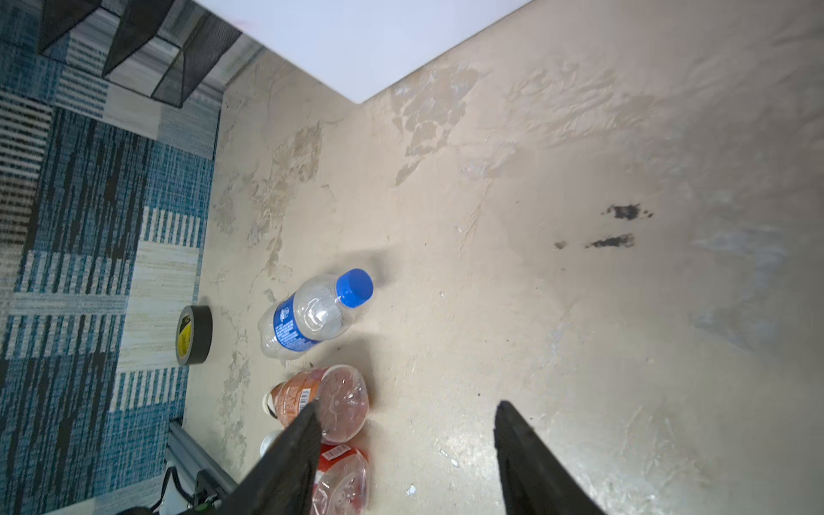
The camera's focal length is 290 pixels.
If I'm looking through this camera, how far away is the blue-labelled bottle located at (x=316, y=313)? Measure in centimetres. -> 26.3
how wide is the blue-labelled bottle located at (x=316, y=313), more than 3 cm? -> yes
